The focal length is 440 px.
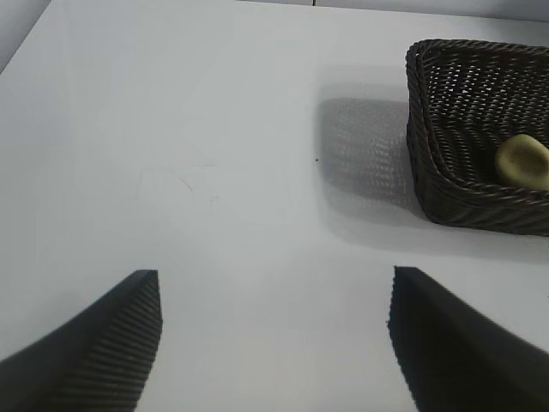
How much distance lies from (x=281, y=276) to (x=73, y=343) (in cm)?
31.0

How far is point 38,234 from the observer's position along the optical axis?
0.389m

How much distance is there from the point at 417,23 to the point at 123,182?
477mm

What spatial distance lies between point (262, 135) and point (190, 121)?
0.269 feet

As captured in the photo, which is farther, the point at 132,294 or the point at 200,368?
the point at 200,368

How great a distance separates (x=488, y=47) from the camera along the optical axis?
450 mm

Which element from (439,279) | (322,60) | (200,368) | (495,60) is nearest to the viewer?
(200,368)

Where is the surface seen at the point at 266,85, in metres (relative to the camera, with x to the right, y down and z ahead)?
(-0.016, -0.133, 0.540)

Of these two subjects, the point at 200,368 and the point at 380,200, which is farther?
the point at 380,200

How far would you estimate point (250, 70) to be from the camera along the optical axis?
1.821 feet

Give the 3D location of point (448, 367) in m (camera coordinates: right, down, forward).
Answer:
(0.035, 0.036, 0.092)

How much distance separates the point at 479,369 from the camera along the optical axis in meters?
0.079

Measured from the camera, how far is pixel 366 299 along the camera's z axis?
37.8cm

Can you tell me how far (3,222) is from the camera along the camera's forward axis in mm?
394

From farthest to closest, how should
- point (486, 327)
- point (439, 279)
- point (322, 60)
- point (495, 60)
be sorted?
point (322, 60), point (495, 60), point (439, 279), point (486, 327)

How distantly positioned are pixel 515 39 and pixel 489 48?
24.3 centimetres

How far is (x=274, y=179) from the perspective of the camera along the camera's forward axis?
45.2 centimetres

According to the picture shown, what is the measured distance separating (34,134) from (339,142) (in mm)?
321

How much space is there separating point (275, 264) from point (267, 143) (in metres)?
0.149

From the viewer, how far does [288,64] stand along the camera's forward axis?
0.568m

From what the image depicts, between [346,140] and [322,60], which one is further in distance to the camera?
[322,60]

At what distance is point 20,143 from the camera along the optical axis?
0.454 meters

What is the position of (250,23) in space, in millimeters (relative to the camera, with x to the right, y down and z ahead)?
(-41, -237, 615)
